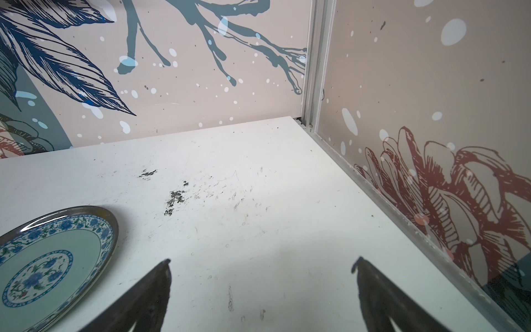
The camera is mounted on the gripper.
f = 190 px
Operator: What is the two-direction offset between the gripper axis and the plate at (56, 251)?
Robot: Left 24.3 centimetres and down 9.3 centimetres.
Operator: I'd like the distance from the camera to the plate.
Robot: About 21.5 centimetres.
